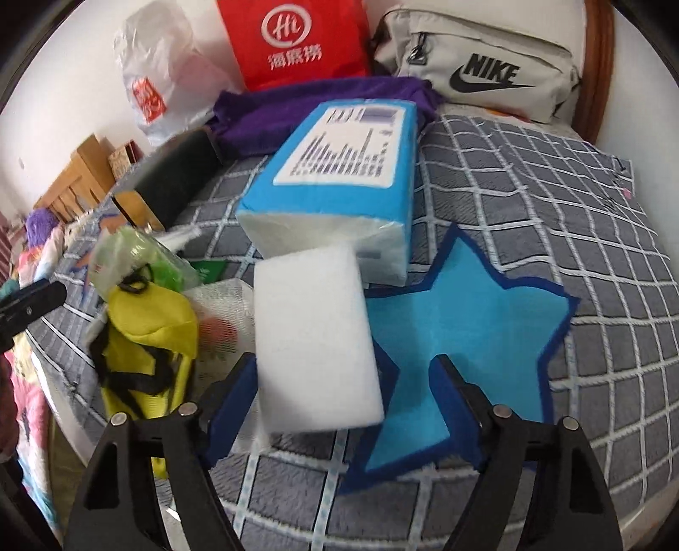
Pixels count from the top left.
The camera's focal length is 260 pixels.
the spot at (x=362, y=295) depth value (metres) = 0.110
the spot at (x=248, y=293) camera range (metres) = 0.123
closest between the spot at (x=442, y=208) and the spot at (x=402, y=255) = spot at (x=402, y=255)
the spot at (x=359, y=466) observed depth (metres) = 0.101
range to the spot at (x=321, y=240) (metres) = 0.130
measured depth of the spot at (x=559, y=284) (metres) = 0.125
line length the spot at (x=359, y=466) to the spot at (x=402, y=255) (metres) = 0.104
